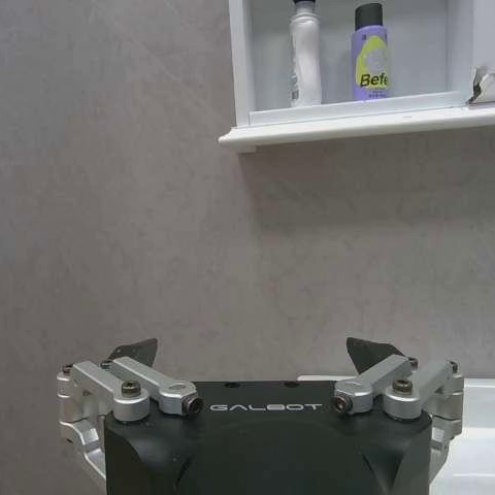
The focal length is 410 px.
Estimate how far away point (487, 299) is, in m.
0.606
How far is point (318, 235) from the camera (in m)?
0.639
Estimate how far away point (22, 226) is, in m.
0.739
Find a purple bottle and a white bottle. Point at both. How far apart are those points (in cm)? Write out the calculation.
Purple bottle: pixel (370, 72), depth ≈ 51.6 cm
White bottle: pixel (304, 26), depth ≈ 52.5 cm
Difference in the image plane ≈ 10.5 cm
Depth difference = 52.5 − 51.6 = 0.9 cm
Total distance = √(difference in the image plane² + depth difference²) = √(10.5² + 0.9²) = 10.5 cm
